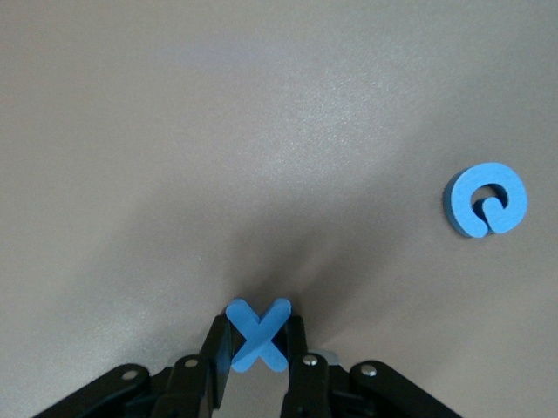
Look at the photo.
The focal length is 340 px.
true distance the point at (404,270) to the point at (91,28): 17.6 centimetres
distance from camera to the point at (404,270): 15.1 centimetres
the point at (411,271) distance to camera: 15.1 centimetres
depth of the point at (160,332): 15.6 centimetres
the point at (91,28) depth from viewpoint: 14.8 centimetres
